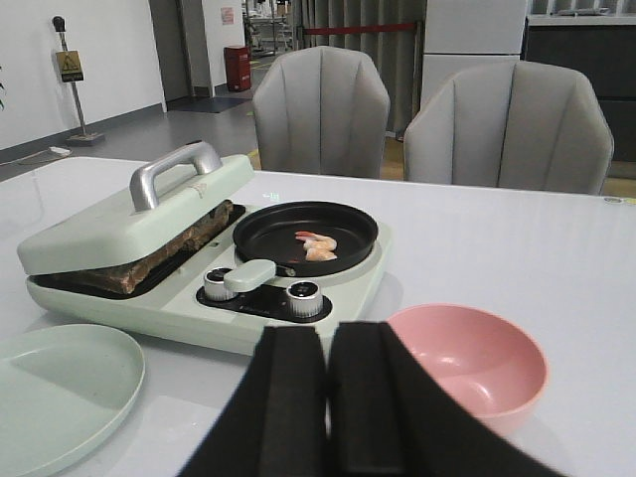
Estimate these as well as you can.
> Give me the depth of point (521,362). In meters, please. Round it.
0.41 meters
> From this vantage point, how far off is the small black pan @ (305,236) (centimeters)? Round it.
57 centimeters
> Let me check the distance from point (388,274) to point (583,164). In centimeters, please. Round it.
76 centimeters
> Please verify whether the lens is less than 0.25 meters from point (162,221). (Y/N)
N
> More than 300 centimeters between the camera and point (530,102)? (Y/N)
N
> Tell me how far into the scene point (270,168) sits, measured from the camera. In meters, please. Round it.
1.80 meters
